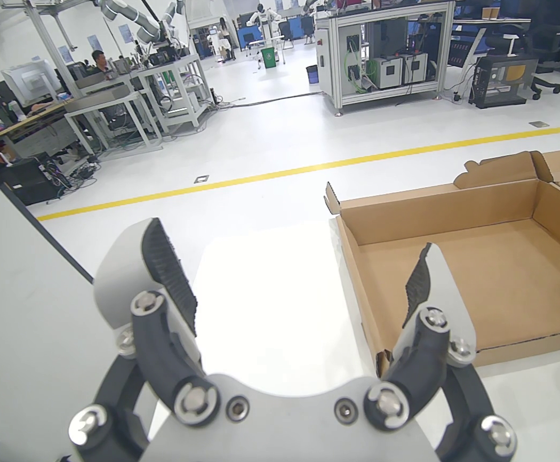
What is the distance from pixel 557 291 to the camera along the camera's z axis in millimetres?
277

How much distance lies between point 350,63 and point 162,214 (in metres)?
2.46

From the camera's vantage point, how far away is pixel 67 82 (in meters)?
3.15

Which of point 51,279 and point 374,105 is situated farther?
point 374,105

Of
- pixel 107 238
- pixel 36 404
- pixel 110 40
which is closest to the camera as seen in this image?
pixel 36 404

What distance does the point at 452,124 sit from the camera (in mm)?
2186

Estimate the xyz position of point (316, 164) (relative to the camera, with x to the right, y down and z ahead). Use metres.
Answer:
(0.298, -0.547, 2.098)

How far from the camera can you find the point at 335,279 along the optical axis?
374mm

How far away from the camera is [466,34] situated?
8.084ft

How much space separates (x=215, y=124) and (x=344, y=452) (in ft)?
12.40

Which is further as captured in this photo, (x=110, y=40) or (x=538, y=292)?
(x=110, y=40)

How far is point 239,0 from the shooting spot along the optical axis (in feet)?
17.73

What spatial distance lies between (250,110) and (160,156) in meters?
1.42

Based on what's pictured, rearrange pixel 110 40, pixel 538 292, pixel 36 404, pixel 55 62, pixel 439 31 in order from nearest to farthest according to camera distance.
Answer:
pixel 538 292 → pixel 36 404 → pixel 439 31 → pixel 55 62 → pixel 110 40

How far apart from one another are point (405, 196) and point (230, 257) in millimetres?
304

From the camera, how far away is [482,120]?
2.14 meters

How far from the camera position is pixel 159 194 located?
223.3cm

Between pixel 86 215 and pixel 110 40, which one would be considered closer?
pixel 86 215

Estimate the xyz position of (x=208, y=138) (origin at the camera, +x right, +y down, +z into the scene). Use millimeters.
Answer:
(-862, -1113, 3091)

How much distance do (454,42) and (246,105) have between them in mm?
2708

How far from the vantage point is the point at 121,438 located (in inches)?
2.55

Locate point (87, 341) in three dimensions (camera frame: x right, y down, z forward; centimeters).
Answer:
(-38.5, 22.0, 50.3)

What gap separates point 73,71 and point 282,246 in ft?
15.36
